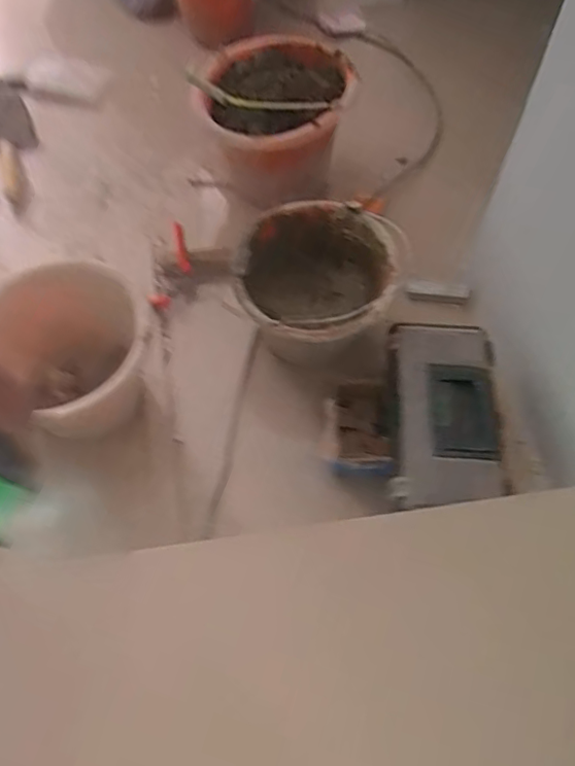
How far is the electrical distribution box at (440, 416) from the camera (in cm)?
80.8
